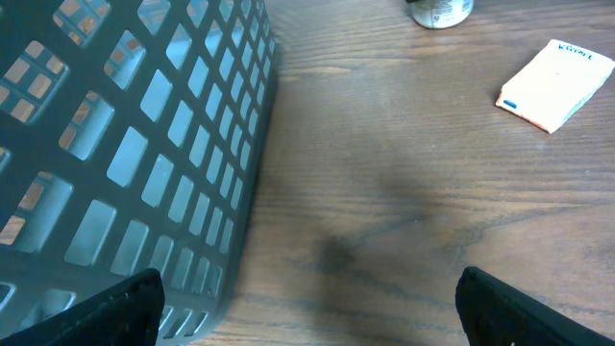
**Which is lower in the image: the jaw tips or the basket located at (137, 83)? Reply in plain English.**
The jaw tips are lower in the image.

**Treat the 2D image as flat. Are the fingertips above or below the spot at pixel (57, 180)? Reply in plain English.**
The fingertips appear below the spot at pixel (57, 180) in the 2D image.

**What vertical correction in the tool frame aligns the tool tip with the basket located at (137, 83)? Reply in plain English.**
In the gripper's own frame, the vertical correction needed to align with the basket located at (137, 83) is 1.9 inches up.

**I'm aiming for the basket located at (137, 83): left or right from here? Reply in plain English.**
To bring the tool in line with the basket located at (137, 83), nudge it left.

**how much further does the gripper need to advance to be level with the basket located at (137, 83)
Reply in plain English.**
The along-axis distance from the fingertips to the basket located at (137, 83) works out to 2.7 inches.

